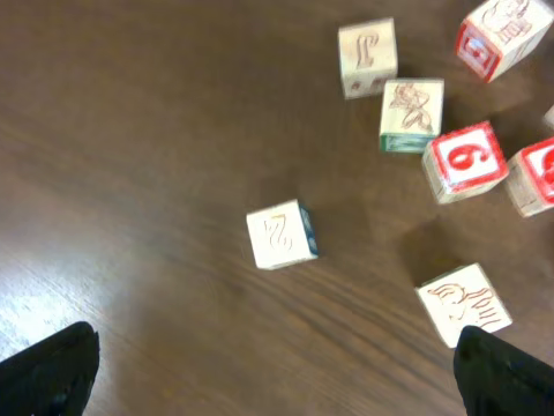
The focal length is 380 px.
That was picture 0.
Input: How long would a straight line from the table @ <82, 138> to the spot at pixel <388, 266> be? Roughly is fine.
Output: about 25 centimeters
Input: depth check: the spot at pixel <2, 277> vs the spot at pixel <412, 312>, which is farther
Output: the spot at pixel <2, 277>
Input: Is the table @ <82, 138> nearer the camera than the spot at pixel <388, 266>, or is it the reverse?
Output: the spot at pixel <388, 266>
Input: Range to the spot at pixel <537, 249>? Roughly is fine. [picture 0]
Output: about 20 centimeters
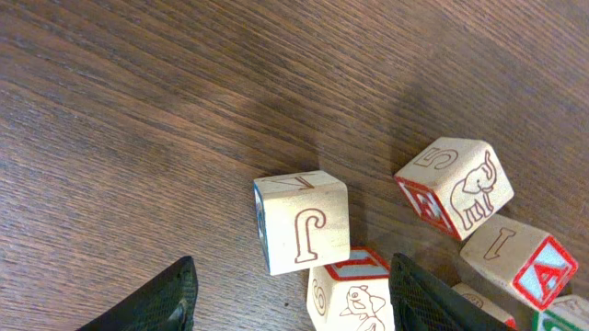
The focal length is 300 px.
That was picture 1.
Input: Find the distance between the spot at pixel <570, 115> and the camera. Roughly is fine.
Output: about 17 centimeters
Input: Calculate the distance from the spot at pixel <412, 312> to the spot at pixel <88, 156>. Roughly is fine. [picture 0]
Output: about 26 centimeters
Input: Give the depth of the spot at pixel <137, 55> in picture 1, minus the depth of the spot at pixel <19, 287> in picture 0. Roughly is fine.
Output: -17 centimeters
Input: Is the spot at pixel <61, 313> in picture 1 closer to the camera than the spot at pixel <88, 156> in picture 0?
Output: yes
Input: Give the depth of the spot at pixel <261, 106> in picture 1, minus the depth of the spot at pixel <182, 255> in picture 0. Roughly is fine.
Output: -12 centimeters
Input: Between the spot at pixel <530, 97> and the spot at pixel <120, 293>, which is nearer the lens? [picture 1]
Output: the spot at pixel <120, 293>
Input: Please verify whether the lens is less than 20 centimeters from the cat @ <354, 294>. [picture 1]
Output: yes
